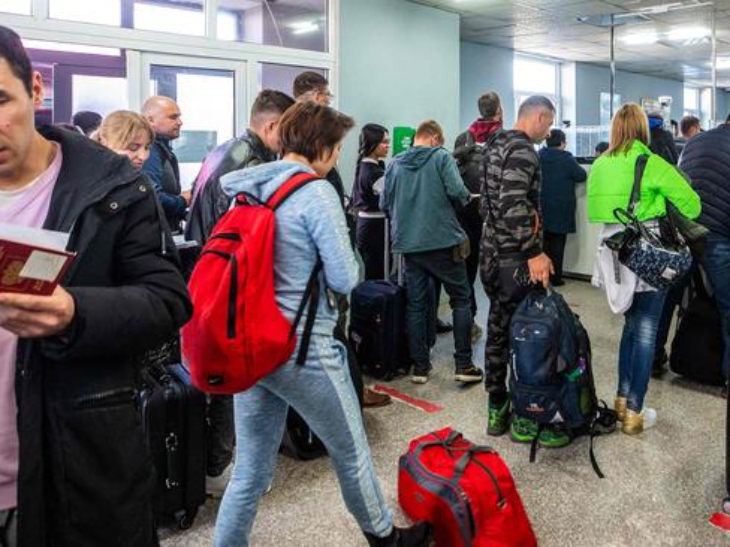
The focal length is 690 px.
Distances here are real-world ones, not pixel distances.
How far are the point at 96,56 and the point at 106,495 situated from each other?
13.9 ft

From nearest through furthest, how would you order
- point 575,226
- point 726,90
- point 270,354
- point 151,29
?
1. point 270,354
2. point 151,29
3. point 575,226
4. point 726,90

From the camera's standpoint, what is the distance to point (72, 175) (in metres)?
1.06

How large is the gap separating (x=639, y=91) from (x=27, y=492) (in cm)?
1571

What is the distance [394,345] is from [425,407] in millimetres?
524

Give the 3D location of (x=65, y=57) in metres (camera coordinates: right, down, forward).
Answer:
(-1.96, -1.41, 4.48)

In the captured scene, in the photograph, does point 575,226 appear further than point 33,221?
Yes

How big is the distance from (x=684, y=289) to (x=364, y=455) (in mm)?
2733

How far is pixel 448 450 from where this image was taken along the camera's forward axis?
233 cm

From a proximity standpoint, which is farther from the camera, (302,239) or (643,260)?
(643,260)

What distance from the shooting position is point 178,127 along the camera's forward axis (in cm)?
357

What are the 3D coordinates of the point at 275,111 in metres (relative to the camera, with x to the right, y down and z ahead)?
(-0.35, -0.63, 2.69)

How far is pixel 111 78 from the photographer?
472 centimetres

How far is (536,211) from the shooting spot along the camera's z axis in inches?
118

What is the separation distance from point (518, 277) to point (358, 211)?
7.60 feet

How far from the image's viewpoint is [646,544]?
89.0 inches

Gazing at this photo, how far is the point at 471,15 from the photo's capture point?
800 cm

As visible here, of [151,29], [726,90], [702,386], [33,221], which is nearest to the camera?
[33,221]

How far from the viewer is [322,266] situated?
182 centimetres

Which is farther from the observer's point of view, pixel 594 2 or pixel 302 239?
pixel 594 2

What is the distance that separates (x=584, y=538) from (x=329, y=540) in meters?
0.84

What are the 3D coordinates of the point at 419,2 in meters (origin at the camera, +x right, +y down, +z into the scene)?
(0.53, -2.65, 6.76)

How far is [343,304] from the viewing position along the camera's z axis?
9.95 feet
